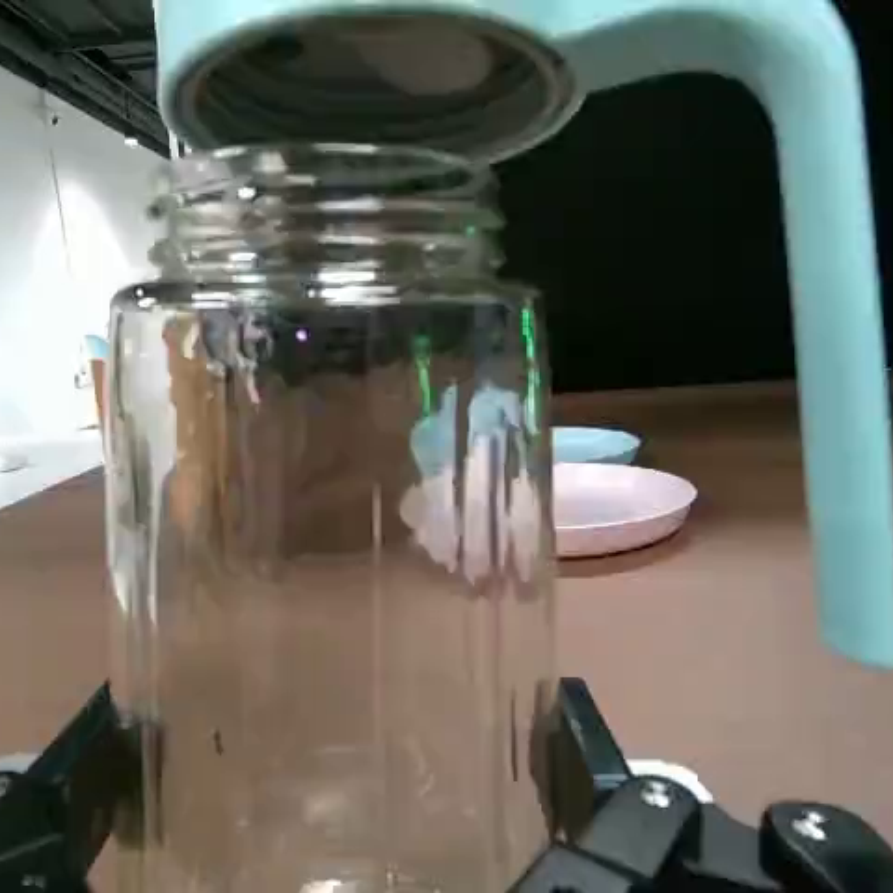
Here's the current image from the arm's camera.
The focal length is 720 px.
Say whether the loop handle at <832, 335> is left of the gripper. nope
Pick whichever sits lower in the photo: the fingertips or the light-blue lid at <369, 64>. the fingertips
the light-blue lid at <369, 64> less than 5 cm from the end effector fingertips nope
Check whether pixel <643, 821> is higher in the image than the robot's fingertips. nope
